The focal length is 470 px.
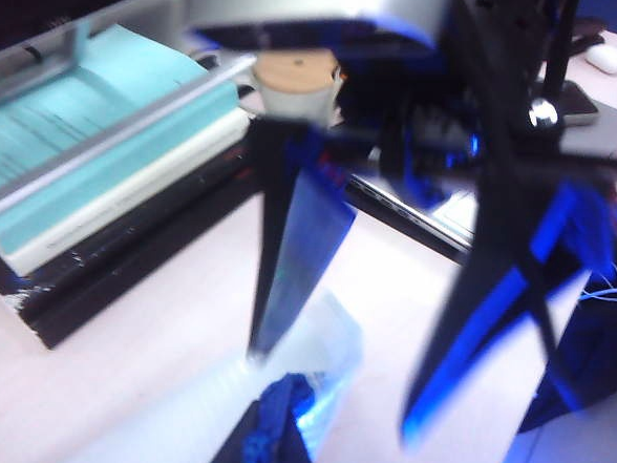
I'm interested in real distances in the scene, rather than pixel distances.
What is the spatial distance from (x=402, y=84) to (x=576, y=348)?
859 mm

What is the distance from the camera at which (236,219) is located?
0.477 metres

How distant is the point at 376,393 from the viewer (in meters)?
0.360

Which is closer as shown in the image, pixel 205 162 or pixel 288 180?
pixel 288 180

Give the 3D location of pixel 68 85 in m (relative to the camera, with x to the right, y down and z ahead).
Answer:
(-0.226, -0.138, 0.454)

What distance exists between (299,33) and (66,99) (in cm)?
39.6

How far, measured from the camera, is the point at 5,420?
1.132 ft

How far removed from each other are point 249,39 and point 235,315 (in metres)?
0.306

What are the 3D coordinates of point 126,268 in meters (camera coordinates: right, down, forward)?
(-0.154, 0.031, 0.408)

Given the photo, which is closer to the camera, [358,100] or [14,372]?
[358,100]

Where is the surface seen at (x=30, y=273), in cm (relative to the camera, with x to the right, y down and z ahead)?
(-21.3, 3.2, 37.2)

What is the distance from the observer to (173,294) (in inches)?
16.41

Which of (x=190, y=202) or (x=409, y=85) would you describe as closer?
(x=409, y=85)

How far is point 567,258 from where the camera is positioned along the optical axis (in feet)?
0.496

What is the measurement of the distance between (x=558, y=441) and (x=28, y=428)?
3.625ft

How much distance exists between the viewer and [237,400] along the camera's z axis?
0.355m

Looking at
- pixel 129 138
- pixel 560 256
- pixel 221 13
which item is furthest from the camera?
pixel 129 138

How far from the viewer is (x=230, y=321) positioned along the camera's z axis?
0.399 m

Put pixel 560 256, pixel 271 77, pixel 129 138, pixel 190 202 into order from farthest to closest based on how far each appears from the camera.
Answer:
pixel 271 77, pixel 190 202, pixel 129 138, pixel 560 256

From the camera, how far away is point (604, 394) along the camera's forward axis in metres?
1.088

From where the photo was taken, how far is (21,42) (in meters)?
0.349

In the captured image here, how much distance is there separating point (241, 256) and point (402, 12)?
1.148 feet

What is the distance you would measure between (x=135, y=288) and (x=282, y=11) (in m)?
0.362
